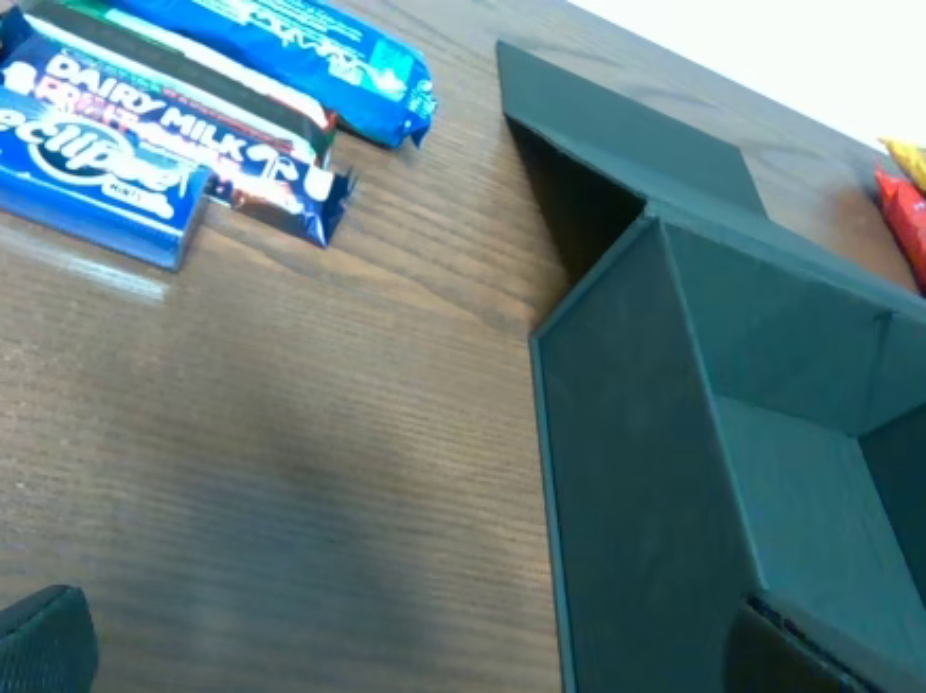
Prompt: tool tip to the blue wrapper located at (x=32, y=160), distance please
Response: Estimated at 20.1 cm.

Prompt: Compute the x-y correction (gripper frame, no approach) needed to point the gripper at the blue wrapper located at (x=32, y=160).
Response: Move 11.9 cm left and 3.9 cm up.

